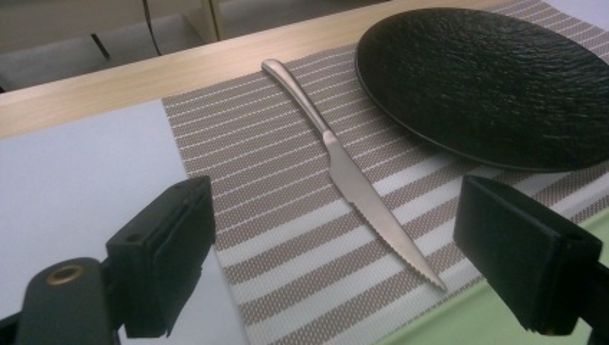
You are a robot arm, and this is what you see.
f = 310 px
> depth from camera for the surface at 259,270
17.2 cm
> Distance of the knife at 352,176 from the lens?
21.0 cm
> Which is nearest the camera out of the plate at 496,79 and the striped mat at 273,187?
the striped mat
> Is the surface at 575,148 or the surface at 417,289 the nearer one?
the surface at 417,289
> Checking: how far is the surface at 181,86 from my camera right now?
30.3 cm
